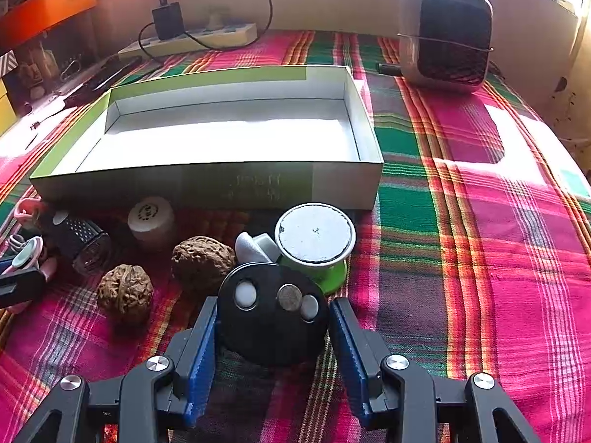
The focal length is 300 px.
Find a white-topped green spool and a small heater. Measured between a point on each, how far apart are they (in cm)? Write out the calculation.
White-topped green spool: pixel (315, 240), depth ≈ 12.4 cm
Small heater: pixel (447, 35), depth ≈ 23.1 cm
Difference in the image plane ≈ 27.2 cm
Depth difference = 23.1 - 12.4 = 10.7 cm
Total distance = √(difference in the image plane² + depth difference²) = √(27.2² + 10.7²) = 29.2 cm
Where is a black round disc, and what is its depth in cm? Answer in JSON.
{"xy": [271, 333], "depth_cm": 10.6}
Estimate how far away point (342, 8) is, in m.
0.430
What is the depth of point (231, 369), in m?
0.120
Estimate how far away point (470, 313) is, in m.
0.124
